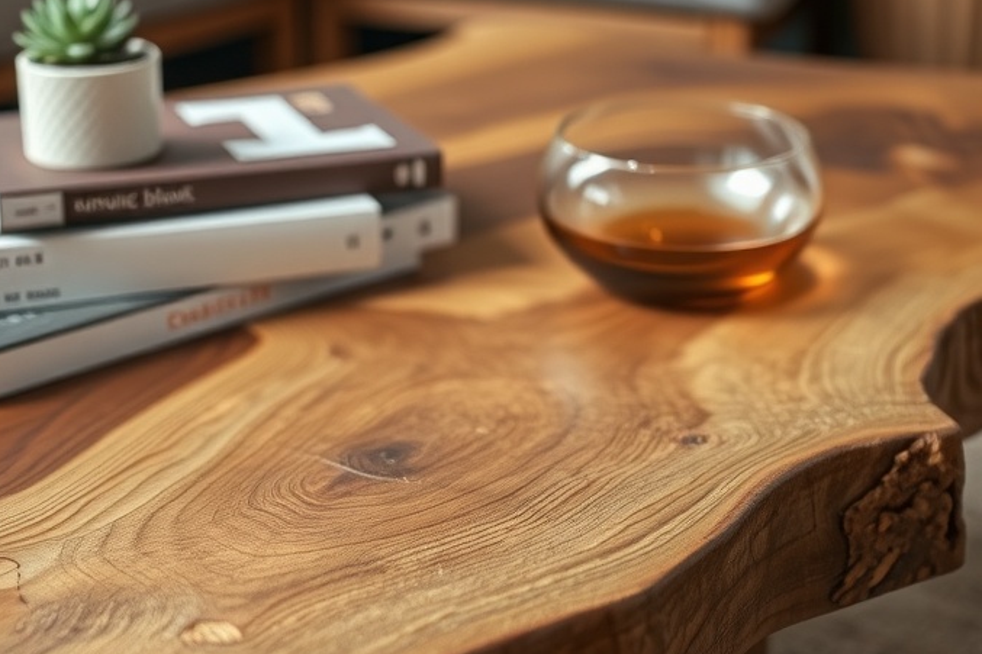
Would a 0.03 m slot accommodate the ribbed ceramic plant pot at (92, 110) widthwise? Reply YES or NO.
NO
Would a 0.2 m slot accommodate the glass bowl at (681, 197) widthwise? Reply YES or NO.
YES
Checking: how far is the glass bowl at (681, 197) from my camera right now? Answer in a sentence.
That's 1.29 m.
